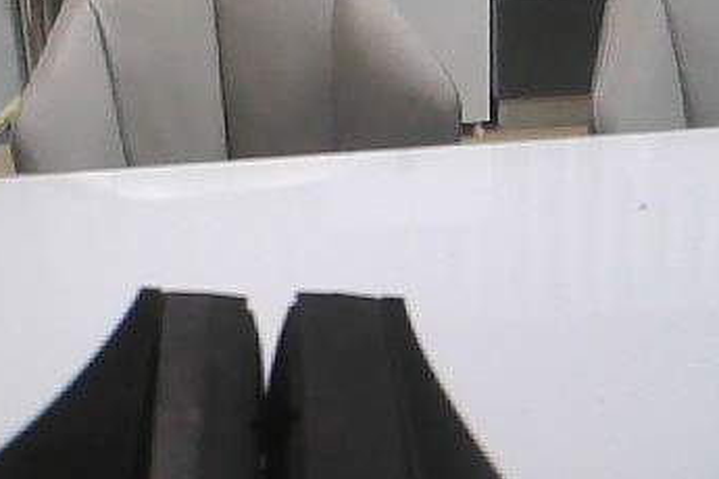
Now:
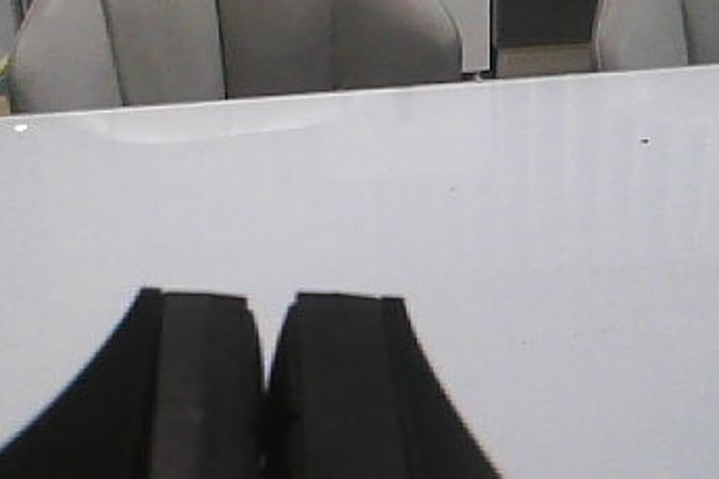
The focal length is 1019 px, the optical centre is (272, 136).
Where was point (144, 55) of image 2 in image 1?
[148, 117]
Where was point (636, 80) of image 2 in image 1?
[634, 144]
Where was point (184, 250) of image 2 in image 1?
hidden
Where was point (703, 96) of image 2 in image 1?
[700, 161]
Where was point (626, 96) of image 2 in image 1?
[624, 161]
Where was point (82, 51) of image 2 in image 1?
[87, 110]
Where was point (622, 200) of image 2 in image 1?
[621, 268]
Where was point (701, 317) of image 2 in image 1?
[700, 389]
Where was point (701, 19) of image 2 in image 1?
[698, 83]
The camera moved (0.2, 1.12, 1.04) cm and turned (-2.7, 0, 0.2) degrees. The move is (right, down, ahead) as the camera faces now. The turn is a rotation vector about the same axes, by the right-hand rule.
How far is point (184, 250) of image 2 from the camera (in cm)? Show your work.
In image 1: hidden, so can't triangulate
Estimated depth ≈ 62.6 cm
